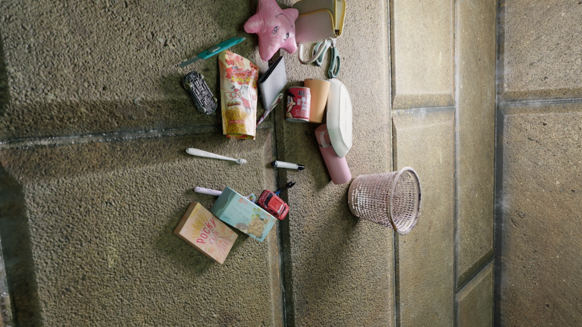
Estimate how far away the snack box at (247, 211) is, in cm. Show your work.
Edges: (217, 198), (268, 232)
Real size ≈ 15.5 cm
Apparent size = √((268 - 217)² + (232 - 198)²) = 61 px
Focal length ≈ 420 px
Distance from the camera = focal length · real size / apparent size = 420 · 15.5 / 61 = 106.7 cm
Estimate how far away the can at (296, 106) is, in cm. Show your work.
Edges: (298, 86), (298, 122)
Real size ≈ 10.1 cm
Apparent size = 122 - 86 = 36 px
Distance from the camera = focal length · real size / apparent size = 420 · 10.1 / 36 = 117.8 cm
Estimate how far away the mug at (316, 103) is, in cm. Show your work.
Edges: (317, 79), (312, 122)
Real size ≈ 12.9 cm
Apparent size = √((317 - 312)² + (122 - 79)²) = 43 px
Distance from the camera = focal length · real size / apparent size = 420 · 12.9 / 43 = 126.0 cm
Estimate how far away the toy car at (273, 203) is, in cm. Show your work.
Edges: (260, 195), (286, 214)
Real size ≈ 9.0 cm
Apparent size = √((286 - 260)² + (214 - 195)²) = 32 px
Distance from the camera = focal length · real size / apparent size = 420 · 9.0 / 32 = 118.1 cm
